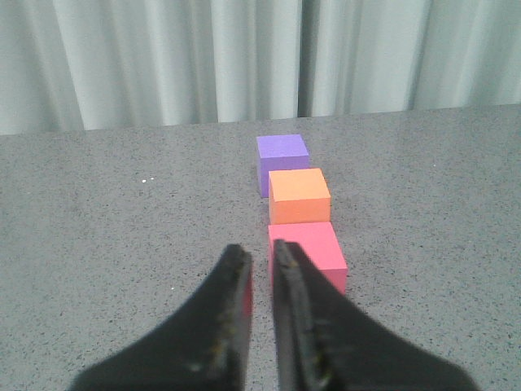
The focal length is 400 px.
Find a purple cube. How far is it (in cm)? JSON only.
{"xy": [281, 152], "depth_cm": 49.8}
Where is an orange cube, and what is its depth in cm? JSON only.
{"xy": [299, 191], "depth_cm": 42.1}
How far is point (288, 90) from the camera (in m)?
0.711
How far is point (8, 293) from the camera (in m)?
0.391
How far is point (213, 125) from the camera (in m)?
0.709
